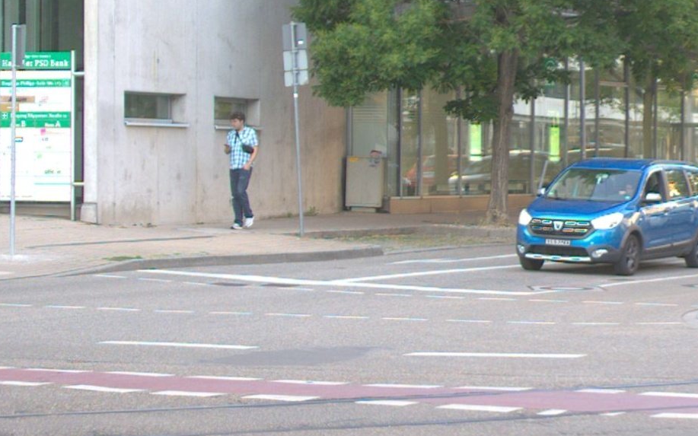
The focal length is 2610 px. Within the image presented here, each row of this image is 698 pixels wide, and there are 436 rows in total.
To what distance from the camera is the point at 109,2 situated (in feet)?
138

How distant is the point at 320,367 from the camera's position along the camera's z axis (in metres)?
21.4

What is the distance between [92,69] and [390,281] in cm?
722

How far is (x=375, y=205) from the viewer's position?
53015 millimetres

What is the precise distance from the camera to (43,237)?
1445 inches

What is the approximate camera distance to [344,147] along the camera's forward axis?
1995 inches

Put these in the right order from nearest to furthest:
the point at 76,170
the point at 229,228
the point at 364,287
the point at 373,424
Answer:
the point at 373,424 → the point at 364,287 → the point at 76,170 → the point at 229,228

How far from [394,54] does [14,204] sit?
22.6ft

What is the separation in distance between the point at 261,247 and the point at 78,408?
24.7m

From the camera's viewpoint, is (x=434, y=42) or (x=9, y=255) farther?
(x=434, y=42)

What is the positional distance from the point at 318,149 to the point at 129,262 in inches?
476

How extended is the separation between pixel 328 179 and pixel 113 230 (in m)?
3.60

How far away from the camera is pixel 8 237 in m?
39.5

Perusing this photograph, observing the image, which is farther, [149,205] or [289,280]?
[149,205]

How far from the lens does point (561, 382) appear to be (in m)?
19.8

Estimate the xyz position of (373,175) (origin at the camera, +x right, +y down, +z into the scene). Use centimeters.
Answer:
(49, -86, 5302)

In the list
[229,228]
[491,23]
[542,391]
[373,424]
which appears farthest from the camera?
[491,23]

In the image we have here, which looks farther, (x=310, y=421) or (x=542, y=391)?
(x=542, y=391)

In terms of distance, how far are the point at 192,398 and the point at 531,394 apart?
247 cm

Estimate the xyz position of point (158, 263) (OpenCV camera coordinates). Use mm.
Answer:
(-2733, 649, 37637)

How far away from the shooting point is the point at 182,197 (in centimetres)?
4328

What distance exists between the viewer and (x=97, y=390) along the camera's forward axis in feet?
62.3

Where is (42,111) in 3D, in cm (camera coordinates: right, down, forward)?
(-426, -147, 3652)
